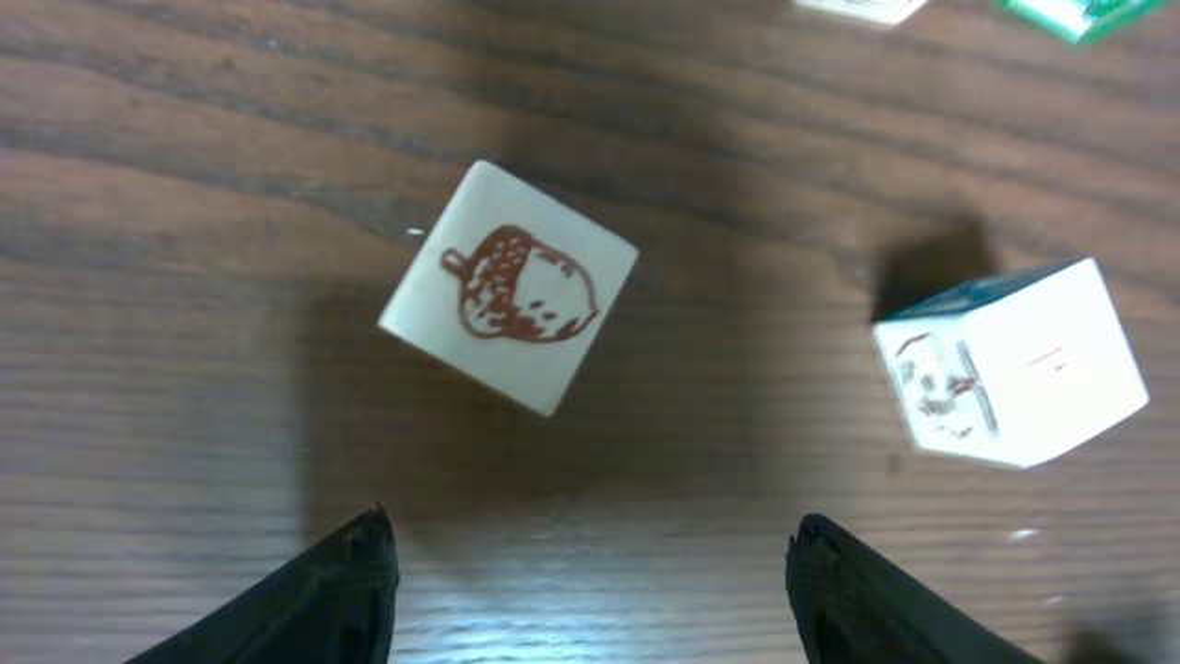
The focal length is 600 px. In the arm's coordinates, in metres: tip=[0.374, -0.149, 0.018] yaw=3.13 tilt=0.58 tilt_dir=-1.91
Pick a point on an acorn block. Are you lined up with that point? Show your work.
Acorn block: pixel (511, 286)
Where the gripper would land: (561, 510)
Error right in the picture ≈ -0.013 m
Error up in the picture ≈ 0.040 m
Picture right, in the arm's axes = (cos(yaw), sin(yaw)) = (cos(3.13), sin(3.13)) = (-1.000, 0.012)
Picture up, in the arm's axes = (-sin(yaw), cos(yaw)) = (-0.012, -1.000)
Move = error right × picture right + error up × picture up = -0.013 × (-1.000, 0.012) + 0.040 × (-0.012, -1.000) = (0.013, -0.040) m
New position = tip + move = (0.374, -0.149) + (0.013, -0.040) = (0.387, -0.189) m
Length of the move = √(0.013² + (-0.040)²) = 0.042 m
Lined up (within 0.02 m)? 0.042 ≥ 0.02, so no
